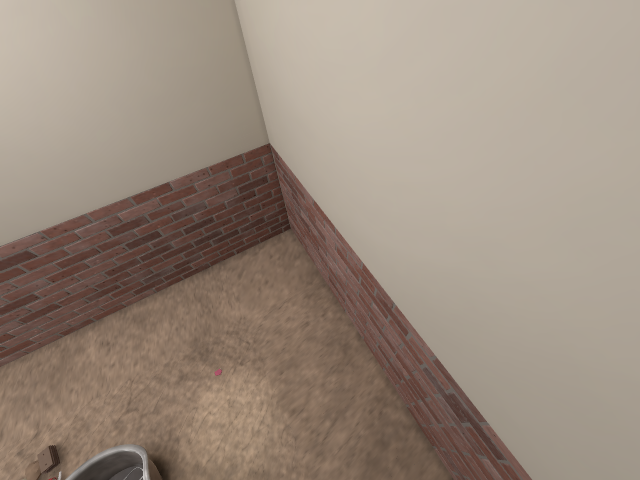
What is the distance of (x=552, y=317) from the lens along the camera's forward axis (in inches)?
18.13

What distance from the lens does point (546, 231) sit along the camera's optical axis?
0.40 m

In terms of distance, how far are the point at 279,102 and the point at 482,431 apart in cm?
146.7

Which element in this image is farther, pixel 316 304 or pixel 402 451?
pixel 316 304

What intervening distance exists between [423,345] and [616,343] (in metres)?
0.66

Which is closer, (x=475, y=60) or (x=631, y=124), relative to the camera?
(x=631, y=124)

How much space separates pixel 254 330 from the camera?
1931 millimetres

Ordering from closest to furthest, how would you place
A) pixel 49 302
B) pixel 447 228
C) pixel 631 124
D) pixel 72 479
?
pixel 631 124 → pixel 447 228 → pixel 72 479 → pixel 49 302

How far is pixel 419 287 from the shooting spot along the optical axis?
82.3cm

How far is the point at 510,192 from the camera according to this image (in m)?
0.43

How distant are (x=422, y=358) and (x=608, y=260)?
0.84 metres

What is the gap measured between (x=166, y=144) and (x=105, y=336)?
1542mm

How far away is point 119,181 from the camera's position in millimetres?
1413

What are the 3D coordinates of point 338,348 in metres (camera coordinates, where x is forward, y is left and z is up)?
(1.824, -0.125, -0.735)

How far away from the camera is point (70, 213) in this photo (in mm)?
1404

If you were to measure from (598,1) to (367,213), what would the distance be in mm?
677

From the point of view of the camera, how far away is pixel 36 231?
138.3cm

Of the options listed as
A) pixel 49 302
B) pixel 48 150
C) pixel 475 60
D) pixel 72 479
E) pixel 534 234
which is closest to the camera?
pixel 475 60

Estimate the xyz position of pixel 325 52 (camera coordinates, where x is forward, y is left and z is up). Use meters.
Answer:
(0.710, -0.015, 0.495)

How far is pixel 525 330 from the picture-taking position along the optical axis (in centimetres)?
52.6

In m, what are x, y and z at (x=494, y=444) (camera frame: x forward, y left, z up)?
(0.852, -0.552, -0.647)

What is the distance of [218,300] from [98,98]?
1.43m

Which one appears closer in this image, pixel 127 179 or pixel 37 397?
pixel 127 179
